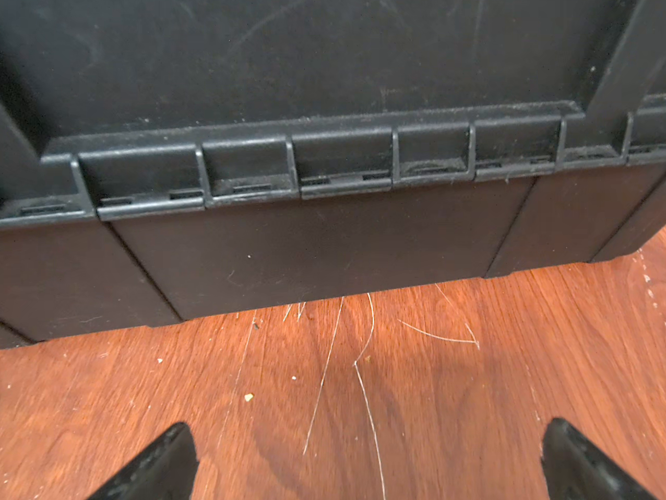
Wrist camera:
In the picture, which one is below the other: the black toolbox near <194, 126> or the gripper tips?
The gripper tips.
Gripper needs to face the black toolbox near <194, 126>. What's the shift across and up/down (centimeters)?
5.2 centimeters left, then 7.1 centimeters up.
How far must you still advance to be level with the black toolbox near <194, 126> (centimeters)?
4.0 centimeters.
